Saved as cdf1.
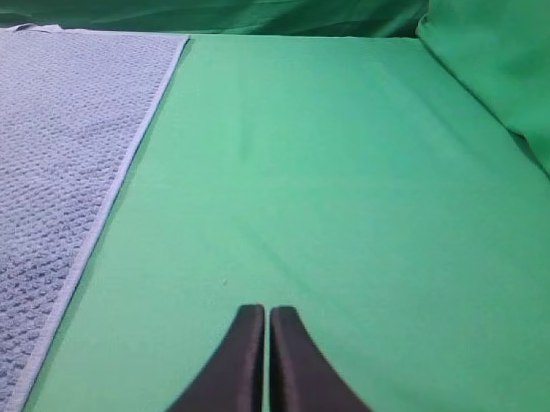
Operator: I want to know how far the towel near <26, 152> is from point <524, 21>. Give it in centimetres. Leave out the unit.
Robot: 44.4
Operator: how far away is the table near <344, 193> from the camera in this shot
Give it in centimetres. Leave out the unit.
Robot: 38.7
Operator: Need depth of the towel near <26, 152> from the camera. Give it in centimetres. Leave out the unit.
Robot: 41.3
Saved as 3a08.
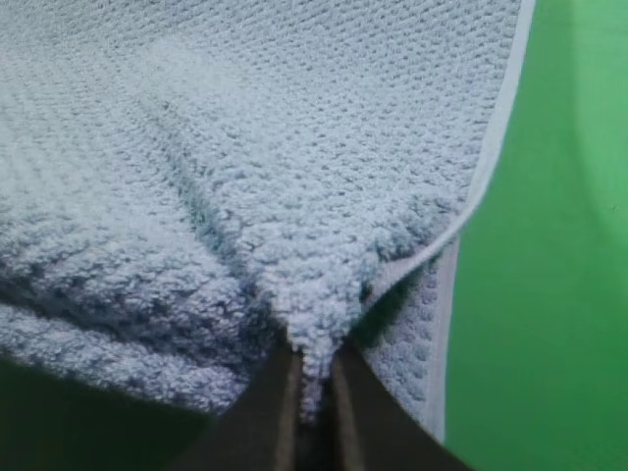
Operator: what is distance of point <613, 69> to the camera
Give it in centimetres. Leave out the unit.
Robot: 28.1
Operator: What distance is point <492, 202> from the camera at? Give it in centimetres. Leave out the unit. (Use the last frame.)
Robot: 27.6
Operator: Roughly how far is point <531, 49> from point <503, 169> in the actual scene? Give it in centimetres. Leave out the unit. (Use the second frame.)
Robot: 7.6
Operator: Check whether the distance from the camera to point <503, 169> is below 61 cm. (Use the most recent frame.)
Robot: yes
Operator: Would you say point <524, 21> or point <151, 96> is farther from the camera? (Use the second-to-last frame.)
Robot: point <151, 96>
